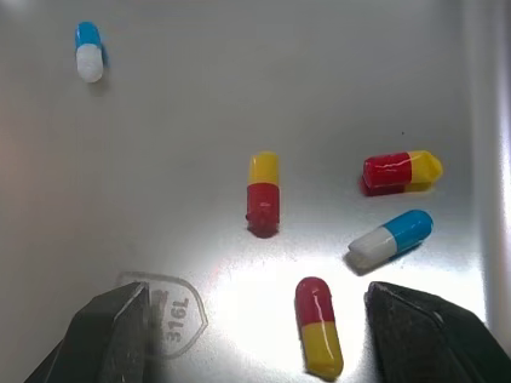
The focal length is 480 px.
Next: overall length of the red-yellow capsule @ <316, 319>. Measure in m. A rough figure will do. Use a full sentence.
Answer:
End to end, the red-yellow capsule @ <316, 319> spans about 0.02 meters.
